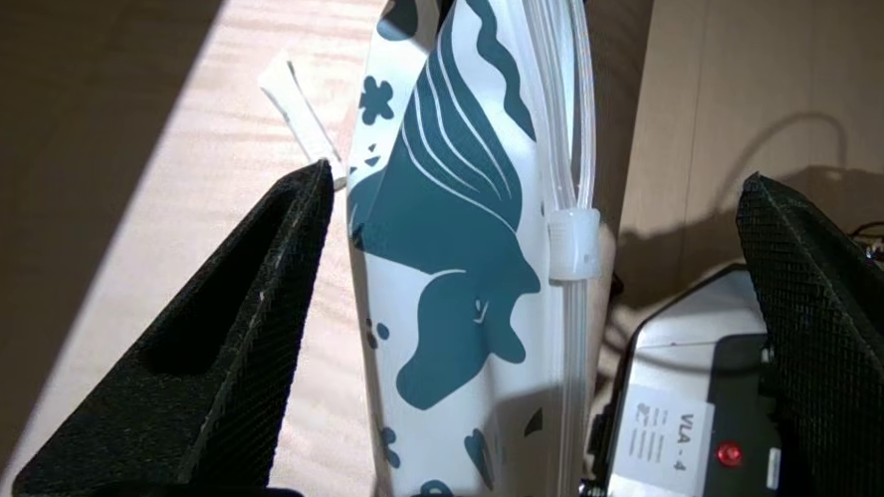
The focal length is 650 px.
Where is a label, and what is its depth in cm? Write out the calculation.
Pixel: (667, 421)
Endpoints: (617, 429), (708, 451)
Span in the image = √((708 − 617)² + (451 − 429)²) = 94 px
Physical span ≈ 10.3 cm
Depth = focal length × physical span / span in the image = 650 × 10.3 / 94 = 71.2 cm
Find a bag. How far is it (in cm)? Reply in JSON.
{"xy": [472, 220], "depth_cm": 13.2}
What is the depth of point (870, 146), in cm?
113.0
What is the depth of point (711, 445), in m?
0.721
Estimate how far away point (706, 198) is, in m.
1.096
